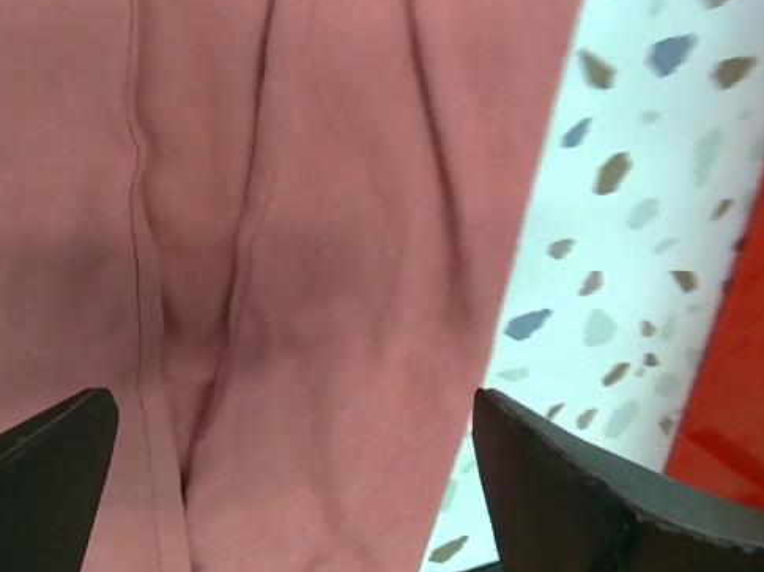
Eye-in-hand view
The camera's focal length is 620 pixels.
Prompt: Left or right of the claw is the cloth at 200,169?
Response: left

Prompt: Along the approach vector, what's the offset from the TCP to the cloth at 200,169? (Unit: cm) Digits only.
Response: 5.4

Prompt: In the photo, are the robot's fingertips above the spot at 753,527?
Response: yes

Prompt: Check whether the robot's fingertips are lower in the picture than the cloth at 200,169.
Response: yes

